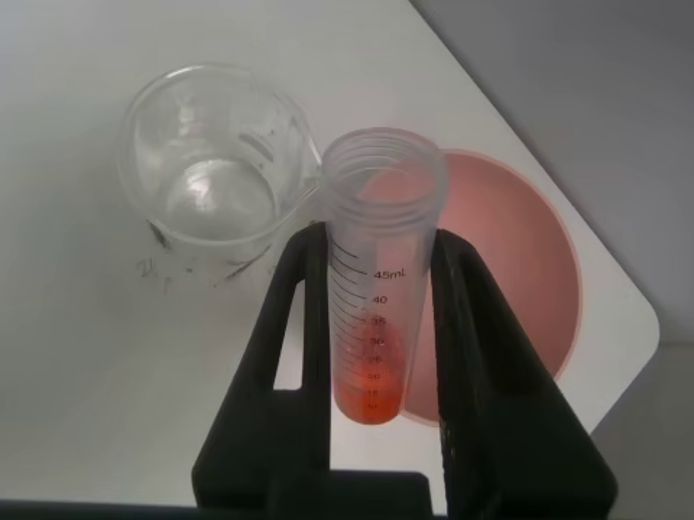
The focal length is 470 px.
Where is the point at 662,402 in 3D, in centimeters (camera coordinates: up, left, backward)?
(-12.1, -26.8, -39.7)

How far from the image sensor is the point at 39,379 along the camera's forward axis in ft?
0.836

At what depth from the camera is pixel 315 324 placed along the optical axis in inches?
3.80

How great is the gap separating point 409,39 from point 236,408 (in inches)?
13.28

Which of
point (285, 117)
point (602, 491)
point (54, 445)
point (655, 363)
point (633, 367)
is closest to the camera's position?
point (602, 491)

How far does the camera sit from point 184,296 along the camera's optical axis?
28.1cm

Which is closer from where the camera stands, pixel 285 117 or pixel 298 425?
pixel 298 425

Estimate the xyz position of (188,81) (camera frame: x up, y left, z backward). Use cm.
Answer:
(7.6, 6.8, -19.9)

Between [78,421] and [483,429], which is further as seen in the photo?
[78,421]

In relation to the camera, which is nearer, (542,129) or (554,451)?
(554,451)

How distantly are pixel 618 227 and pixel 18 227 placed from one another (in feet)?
1.305

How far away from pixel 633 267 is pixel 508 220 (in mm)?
147

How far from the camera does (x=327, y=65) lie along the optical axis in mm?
329

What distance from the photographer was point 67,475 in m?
0.252

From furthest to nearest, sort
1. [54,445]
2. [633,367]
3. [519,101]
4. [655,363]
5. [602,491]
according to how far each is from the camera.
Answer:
[655,363]
[633,367]
[519,101]
[54,445]
[602,491]

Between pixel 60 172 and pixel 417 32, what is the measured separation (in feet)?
0.864

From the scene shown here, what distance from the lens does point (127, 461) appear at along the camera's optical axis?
26.1 centimetres

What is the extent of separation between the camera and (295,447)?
0.071 meters

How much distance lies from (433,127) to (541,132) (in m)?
0.079

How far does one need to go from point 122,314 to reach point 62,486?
3.84 inches

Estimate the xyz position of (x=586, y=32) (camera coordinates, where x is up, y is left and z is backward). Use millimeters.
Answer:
(131, -137, -271)

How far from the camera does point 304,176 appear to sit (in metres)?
0.219

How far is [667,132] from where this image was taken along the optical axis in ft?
0.900
